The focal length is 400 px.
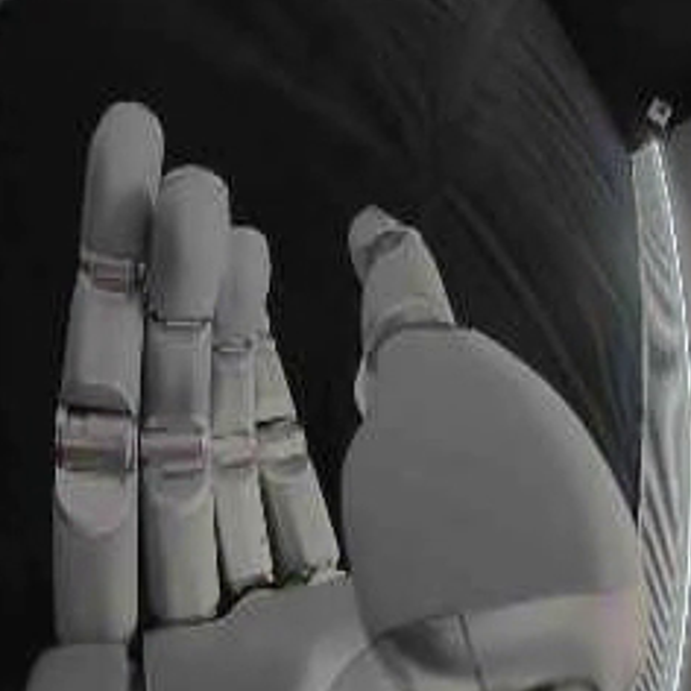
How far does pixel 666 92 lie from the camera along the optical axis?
169.8 centimetres

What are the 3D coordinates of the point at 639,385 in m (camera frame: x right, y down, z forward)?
(1.271, 0.134, 1.426)

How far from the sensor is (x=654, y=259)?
5.448ft

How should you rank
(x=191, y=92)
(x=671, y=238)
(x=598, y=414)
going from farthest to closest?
(x=671, y=238) > (x=598, y=414) > (x=191, y=92)

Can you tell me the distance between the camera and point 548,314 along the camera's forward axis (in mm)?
1072

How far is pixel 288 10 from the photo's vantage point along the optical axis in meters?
0.729

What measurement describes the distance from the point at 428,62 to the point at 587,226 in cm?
84.9

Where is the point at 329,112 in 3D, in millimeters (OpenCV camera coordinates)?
(-32, -375, 742)

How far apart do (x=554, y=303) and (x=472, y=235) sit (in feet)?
1.272

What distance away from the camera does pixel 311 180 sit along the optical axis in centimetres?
69.0

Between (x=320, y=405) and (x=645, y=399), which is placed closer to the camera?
(x=320, y=405)

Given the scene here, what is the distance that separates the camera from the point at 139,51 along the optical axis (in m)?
0.521

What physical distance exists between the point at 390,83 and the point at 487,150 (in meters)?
0.349

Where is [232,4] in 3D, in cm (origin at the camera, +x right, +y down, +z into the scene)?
(-22.2, -54.2, 65.4)

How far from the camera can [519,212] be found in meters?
1.072

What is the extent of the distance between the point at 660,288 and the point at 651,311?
5.59 inches

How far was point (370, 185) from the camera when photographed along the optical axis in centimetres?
76.9

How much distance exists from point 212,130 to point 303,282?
257 millimetres

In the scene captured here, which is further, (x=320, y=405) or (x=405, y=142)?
(x=405, y=142)

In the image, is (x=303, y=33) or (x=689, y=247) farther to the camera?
(x=689, y=247)

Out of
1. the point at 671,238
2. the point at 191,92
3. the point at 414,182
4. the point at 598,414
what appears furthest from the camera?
the point at 671,238

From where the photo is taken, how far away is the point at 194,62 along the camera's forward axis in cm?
59.3

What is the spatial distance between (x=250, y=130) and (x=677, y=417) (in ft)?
5.891
